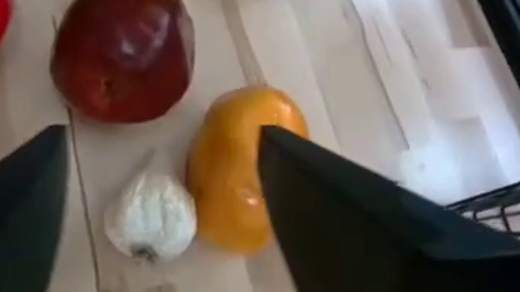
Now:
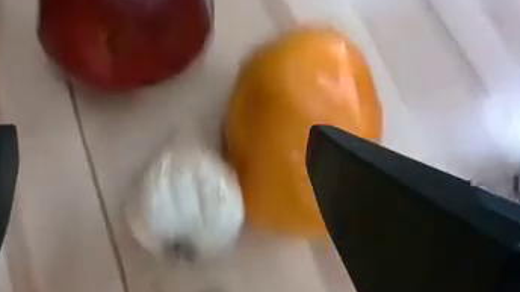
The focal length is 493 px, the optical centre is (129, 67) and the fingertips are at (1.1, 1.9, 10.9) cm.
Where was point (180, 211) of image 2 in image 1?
[147, 224]
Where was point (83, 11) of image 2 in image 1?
[90, 60]
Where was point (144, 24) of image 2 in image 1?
[136, 78]
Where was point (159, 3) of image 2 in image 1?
[150, 62]
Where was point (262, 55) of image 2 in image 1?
[226, 105]
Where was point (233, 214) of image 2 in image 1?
[187, 230]
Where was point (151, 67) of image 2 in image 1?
[138, 110]
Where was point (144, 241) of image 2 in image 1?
[117, 244]
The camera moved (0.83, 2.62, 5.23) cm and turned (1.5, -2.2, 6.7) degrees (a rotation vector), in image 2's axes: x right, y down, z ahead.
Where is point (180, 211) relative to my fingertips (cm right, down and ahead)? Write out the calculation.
Same point in image 1: (147, 224)
Lens distortion: small
Corrected for the turn = (147, 224) rotated by (-1.5, 2.2, -6.7) degrees = (185, 234)
Parallax in y = 234 - 211 = 23 px
Pixels from centre = 234 - 67 = 167 px
Depth = (focal length * move down - pixels from centre * move ahead) / parallax = (493 * 2.62 - 167 * 5.23) / 23 = (1291.66 - 873.41) / 23 = 418.25 / 23 = 18.2 cm
Right of the camera = (x - centre x) * depth / focal length = (180 - 129) * 18.2 / 493 = 1.9 cm
Down from the camera = (y - centre y) * depth / focal length = (211 - 67) * 18.2 / 493 = 5.3 cm
From the fingertips = (right, down, depth) - fingertips = (1.9, 5.3, 18.2) - (1.1, 1.9, 10.9) = (0.8, 3.4, 7.3) cm
Is that point where the fingertips would close? no
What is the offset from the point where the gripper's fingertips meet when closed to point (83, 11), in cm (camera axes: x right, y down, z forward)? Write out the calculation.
Same point in image 1: (90, 60)
Lens distortion: small
Corrected for the turn = (90, 60) rotated by (-1.5, 2.2, -6.7) degrees = (109, 76)
Parallax in y = 76 - 11 = 65 px
Pixels from centre = 76 - 67 = 9 px
Depth = (focal length * move down - pixels from centre * move ahead) / parallax = (493 * 2.62 - 9 * 5.23) / 65 = (1291.66 - 47.07) / 65 = 1244.59 / 65 = 19.1 cm
Right of the camera = (x - centre x) * depth / focal length = (83 - 129) * 19.1 / 493 = -1.8 cm
Down from the camera = (y - centre y) * depth / focal length = (11 - 67) * 19.1 / 493 = -2.2 cm
From the fingertips = (right, down, depth) - fingertips = (-1.8, -2.2, 19.1) - (1.1, 1.9, 10.9) = (-2.9, -4.1, 8.2) cm
Is that point where the fingertips would close? no
